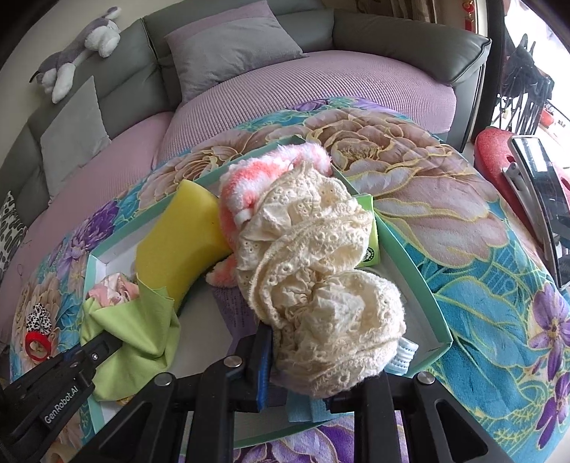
I want to know how far the surface at (428, 200) is from the camera. I need it in cm.
16.1
Give me the depth of the surface at (110, 250). I need it in cm.
22.3
Estimate the real-world distance between the surface at (319, 268) and the surface at (257, 423). I need it in cm.
11.3
